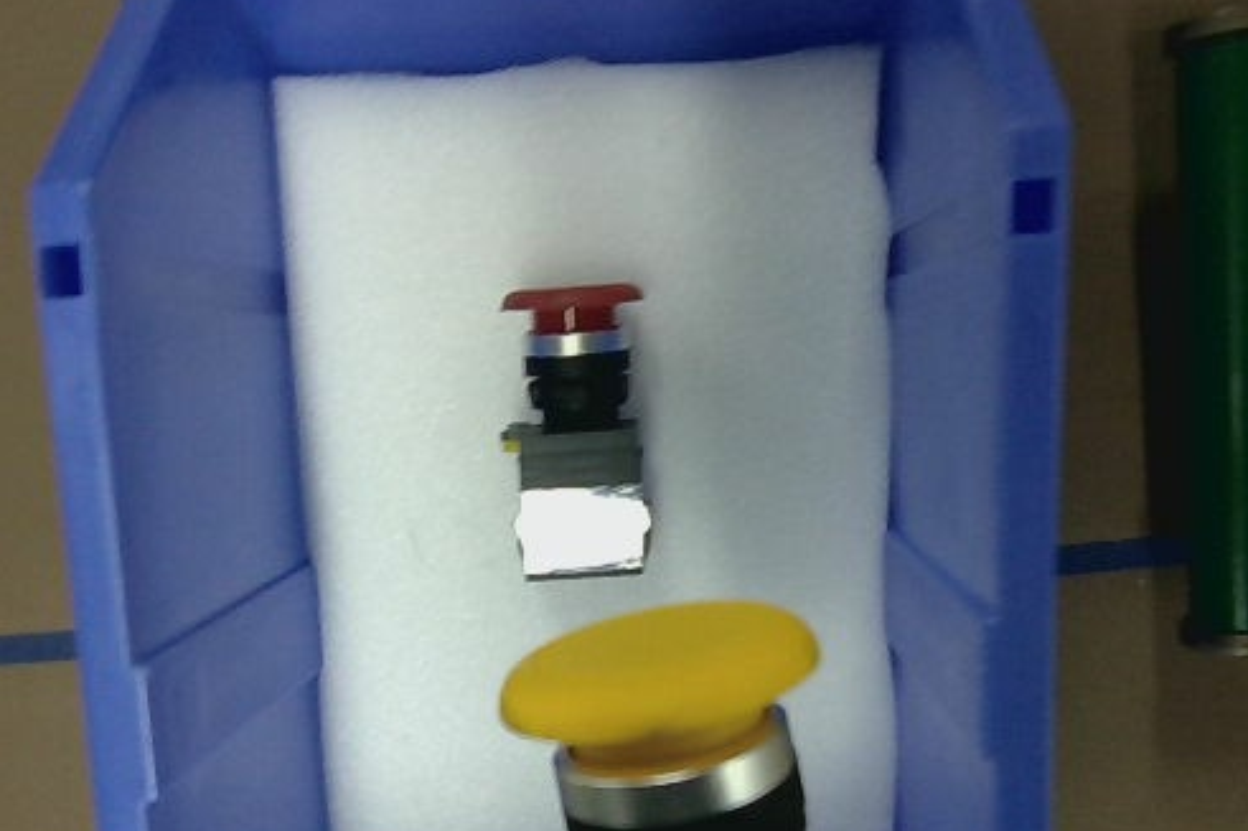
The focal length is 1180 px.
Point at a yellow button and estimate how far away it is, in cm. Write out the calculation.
Location: (662, 687)
Opposite edges: (504, 714), (818, 661)
Size in the image = sqrt((818 - 504)^2 + (714 - 661)^2) = 318 px
Physical size ≈ 4.2 cm
Depth = focal length * physical size / size in the image = 1180 * 4.2 / 318 = 15.6 cm
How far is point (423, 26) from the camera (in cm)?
31.3
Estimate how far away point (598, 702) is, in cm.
14.9
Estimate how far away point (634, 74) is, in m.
0.33
